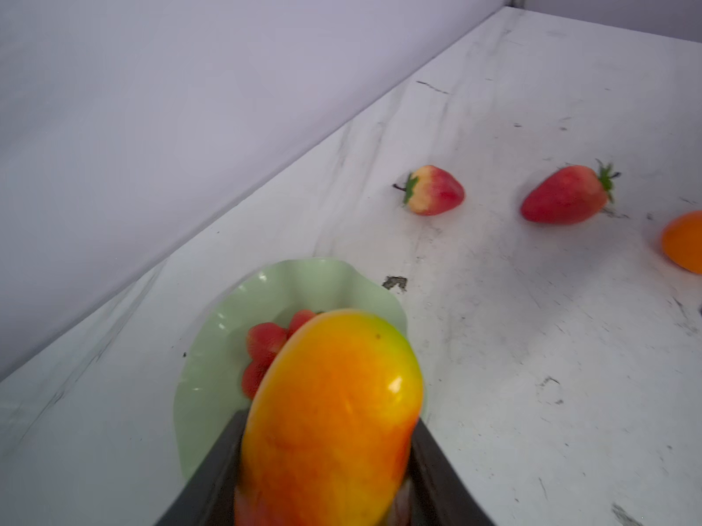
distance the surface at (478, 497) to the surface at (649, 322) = 21.8 centimeters
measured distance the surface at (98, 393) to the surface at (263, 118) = 41.9 centimeters
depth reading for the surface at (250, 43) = 38.0 centimeters
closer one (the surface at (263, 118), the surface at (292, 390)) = the surface at (292, 390)
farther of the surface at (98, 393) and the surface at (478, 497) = the surface at (98, 393)
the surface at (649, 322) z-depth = 30.1 centimeters
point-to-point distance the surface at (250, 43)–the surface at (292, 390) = 44.9 centimeters
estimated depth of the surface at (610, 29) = 53.4 centimeters
